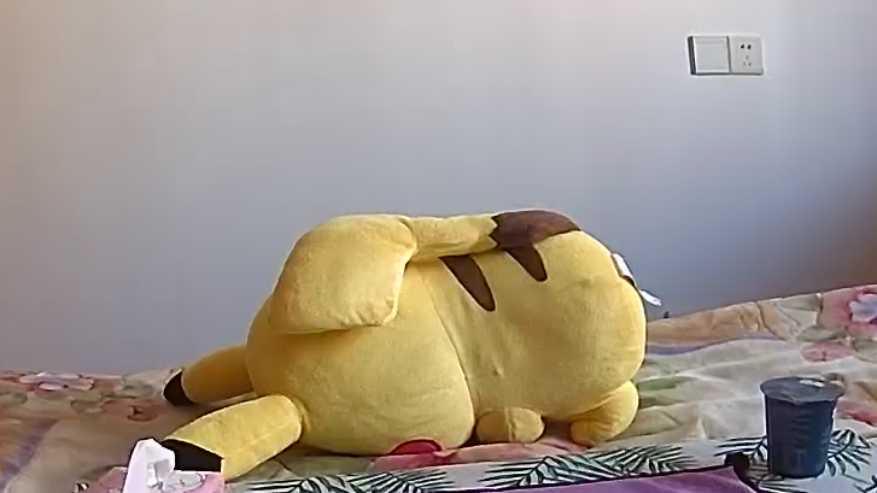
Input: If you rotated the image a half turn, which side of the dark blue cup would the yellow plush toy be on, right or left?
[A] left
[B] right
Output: B
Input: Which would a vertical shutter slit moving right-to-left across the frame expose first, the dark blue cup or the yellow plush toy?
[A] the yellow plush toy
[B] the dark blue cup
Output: B
